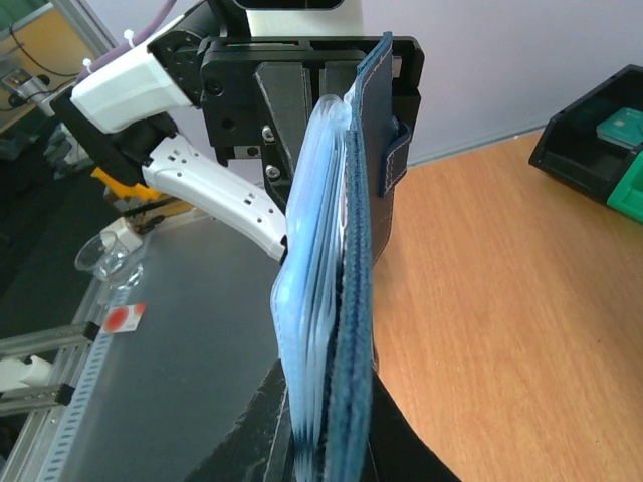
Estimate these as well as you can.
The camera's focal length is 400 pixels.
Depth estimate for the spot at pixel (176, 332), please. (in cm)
64.9 centimeters from the camera.
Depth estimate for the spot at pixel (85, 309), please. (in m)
I'd estimate 0.774 meters.
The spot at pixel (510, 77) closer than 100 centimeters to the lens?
yes
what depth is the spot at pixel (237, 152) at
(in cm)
Roughly 20.4 centimeters.
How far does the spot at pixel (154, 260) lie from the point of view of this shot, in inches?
It's about 31.4 inches away.
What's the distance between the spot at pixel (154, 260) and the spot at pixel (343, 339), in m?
Straight line: 0.805 meters.
